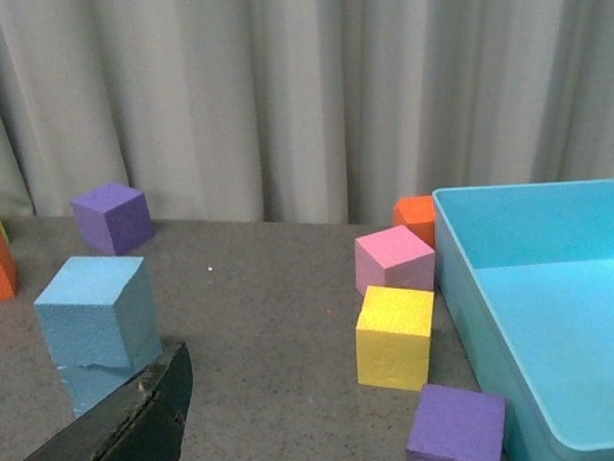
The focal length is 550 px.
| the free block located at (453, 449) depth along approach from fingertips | 152 mm |
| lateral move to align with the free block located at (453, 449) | right by 49 mm |
